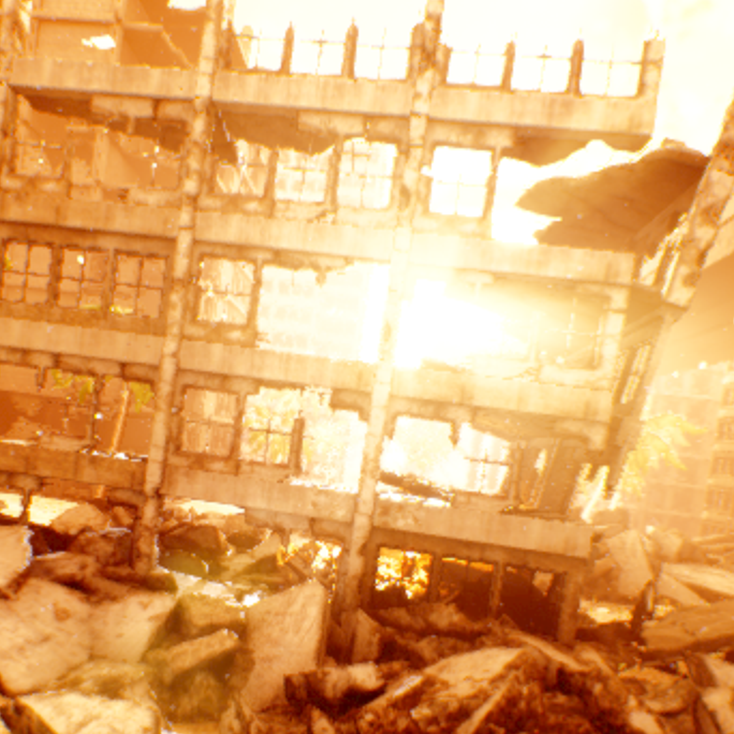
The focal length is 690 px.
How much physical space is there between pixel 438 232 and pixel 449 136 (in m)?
2.15

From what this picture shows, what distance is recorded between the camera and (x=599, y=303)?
17439 millimetres

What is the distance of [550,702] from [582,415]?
6830 millimetres

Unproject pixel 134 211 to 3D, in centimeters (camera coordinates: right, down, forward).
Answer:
(-557, -358, 1646)

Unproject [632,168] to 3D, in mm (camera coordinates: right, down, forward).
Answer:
(6196, -4552, 17956)

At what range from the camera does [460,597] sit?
16295 millimetres

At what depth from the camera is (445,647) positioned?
45.1 feet

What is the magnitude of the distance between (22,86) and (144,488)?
10.1m

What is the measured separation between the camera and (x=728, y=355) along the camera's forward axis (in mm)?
55170

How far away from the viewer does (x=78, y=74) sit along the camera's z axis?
16912mm

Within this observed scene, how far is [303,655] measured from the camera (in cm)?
1267

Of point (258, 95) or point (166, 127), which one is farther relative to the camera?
point (166, 127)

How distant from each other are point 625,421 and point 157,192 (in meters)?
12.0

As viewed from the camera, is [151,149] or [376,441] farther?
[151,149]

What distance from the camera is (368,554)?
15.4 metres

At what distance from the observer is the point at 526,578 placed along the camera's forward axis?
65.6ft

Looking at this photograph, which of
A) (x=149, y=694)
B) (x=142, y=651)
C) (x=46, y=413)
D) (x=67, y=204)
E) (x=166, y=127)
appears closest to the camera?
(x=149, y=694)

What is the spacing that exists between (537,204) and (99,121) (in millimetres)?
12235

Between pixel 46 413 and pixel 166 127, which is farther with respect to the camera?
pixel 46 413

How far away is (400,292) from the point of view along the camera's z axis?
16.0 m

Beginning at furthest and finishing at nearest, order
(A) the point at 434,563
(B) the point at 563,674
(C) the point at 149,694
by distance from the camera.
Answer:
(A) the point at 434,563 > (B) the point at 563,674 > (C) the point at 149,694

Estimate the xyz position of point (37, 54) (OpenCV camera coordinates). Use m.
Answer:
(-19.62, -18.10, 41.86)

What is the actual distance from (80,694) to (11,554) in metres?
7.47
